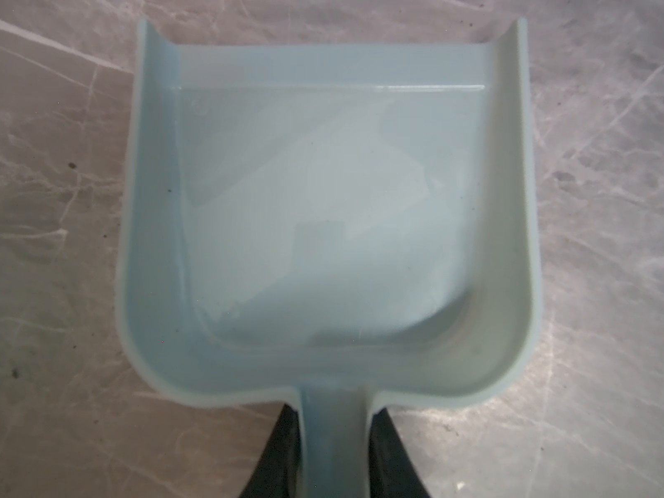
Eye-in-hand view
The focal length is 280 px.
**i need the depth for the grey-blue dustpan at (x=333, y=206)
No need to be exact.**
10 centimeters.

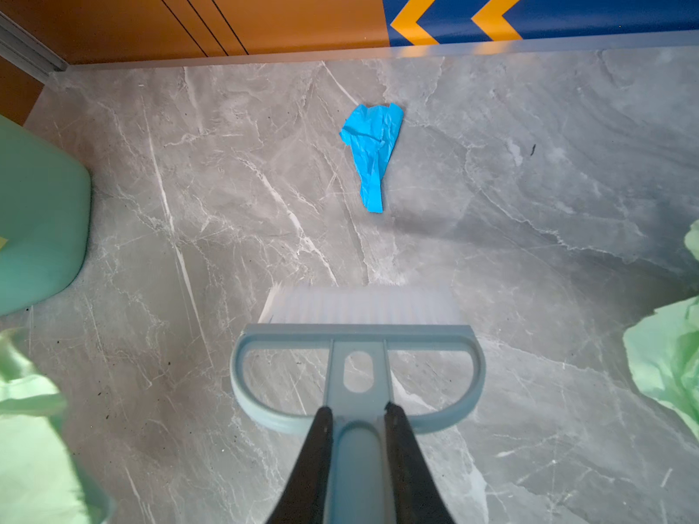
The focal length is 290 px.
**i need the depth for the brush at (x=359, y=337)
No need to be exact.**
12 centimeters.

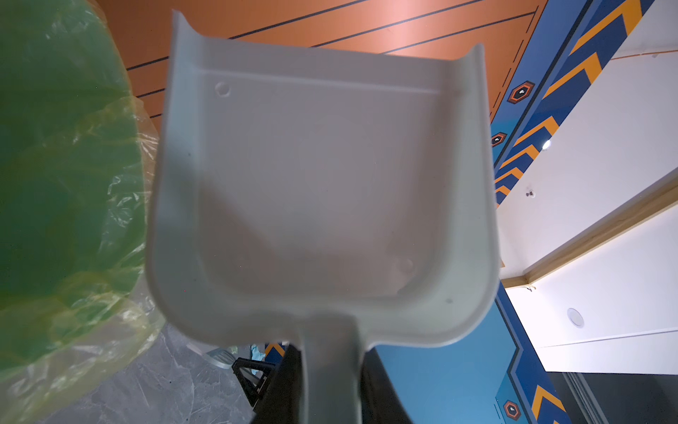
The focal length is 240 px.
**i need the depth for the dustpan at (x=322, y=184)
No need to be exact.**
10 centimeters.

